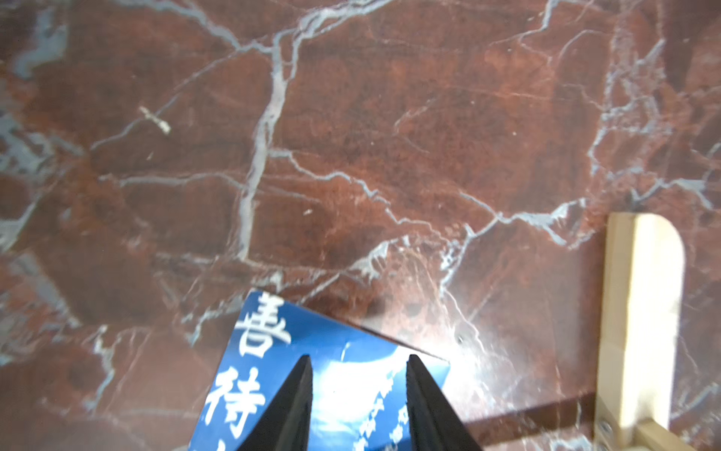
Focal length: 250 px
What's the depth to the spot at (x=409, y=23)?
Estimated at 10 centimeters.

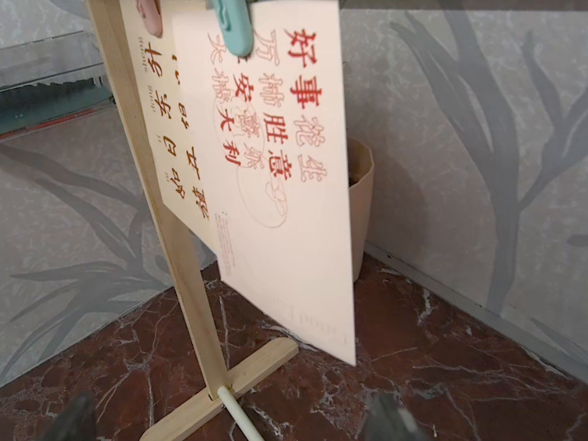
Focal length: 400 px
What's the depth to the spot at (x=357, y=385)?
Estimated at 51 centimeters.

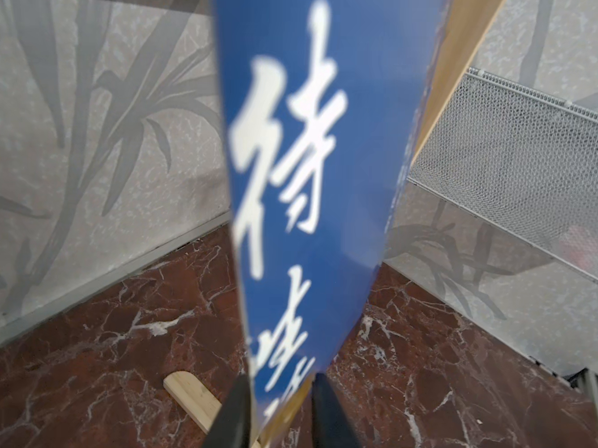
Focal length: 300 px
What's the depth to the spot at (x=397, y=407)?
Estimated at 44 centimeters.

